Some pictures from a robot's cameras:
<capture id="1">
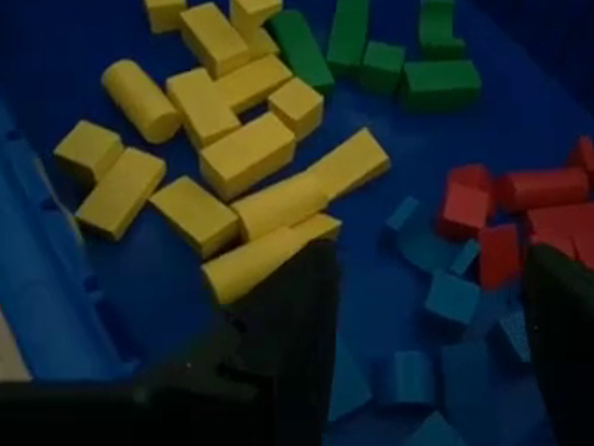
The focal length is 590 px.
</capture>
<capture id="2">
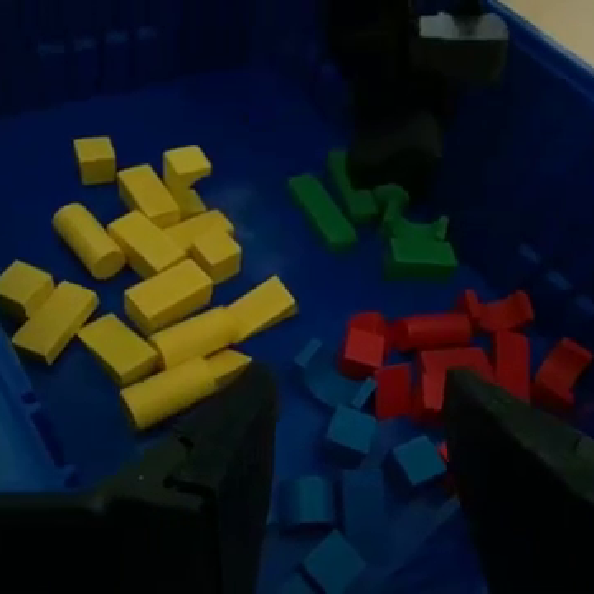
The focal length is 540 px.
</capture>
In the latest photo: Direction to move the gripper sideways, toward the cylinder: left.
